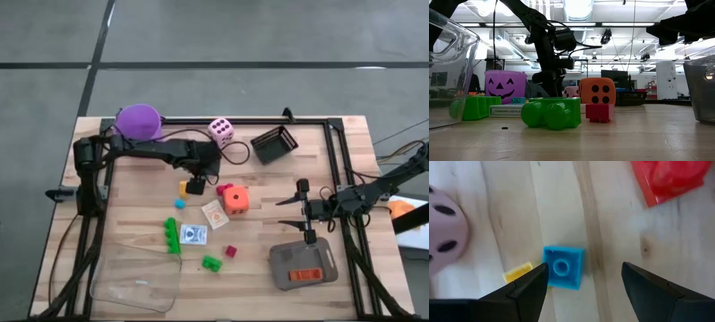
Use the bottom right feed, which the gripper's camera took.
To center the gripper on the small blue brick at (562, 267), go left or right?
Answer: Pretty sure it's left.
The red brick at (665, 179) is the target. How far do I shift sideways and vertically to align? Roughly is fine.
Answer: Shift 5 cm to the right and 6 cm up.
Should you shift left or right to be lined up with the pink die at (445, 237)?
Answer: left
